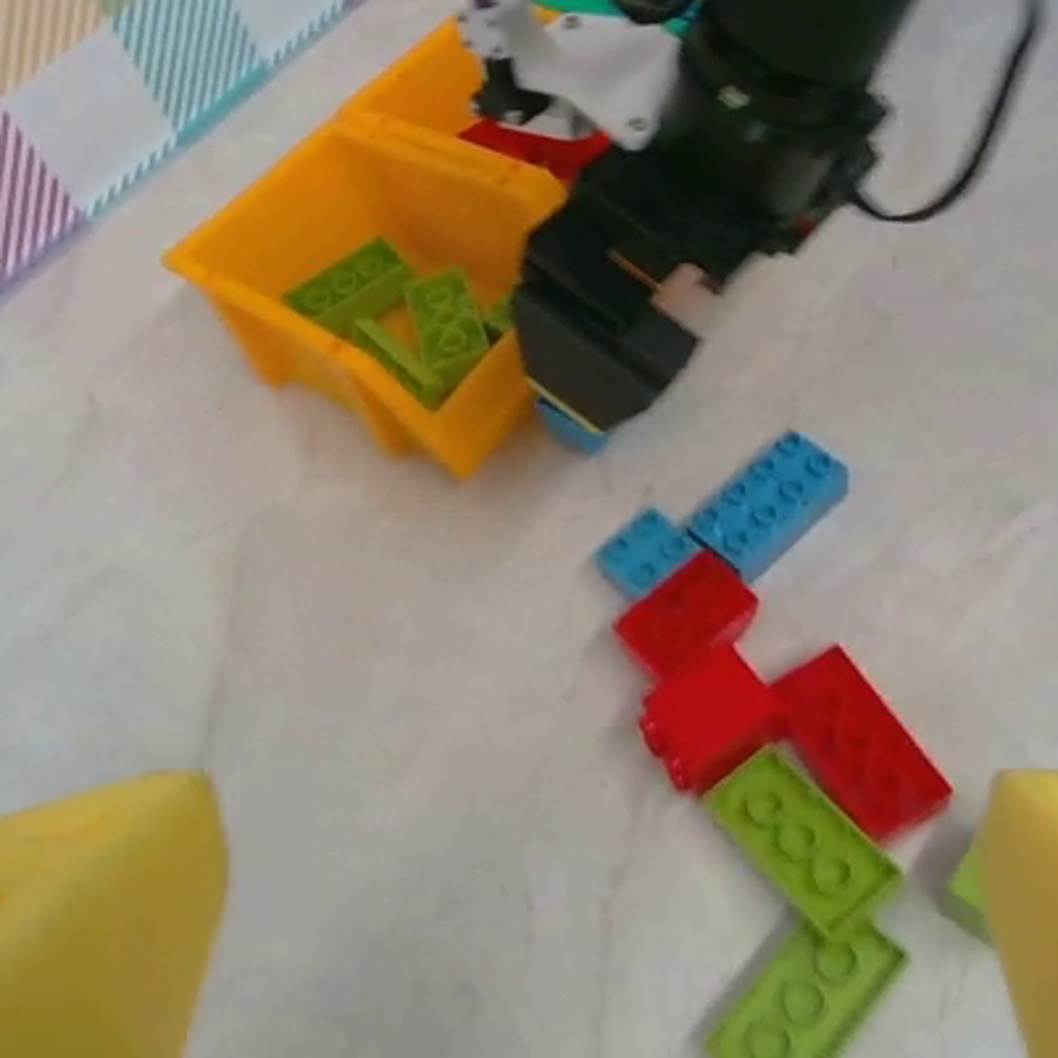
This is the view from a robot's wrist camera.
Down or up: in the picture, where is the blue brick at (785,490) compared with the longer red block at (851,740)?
up
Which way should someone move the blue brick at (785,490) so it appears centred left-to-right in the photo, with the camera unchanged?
left
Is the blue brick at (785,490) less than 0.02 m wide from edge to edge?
No.
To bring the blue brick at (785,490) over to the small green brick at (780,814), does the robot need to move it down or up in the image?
down
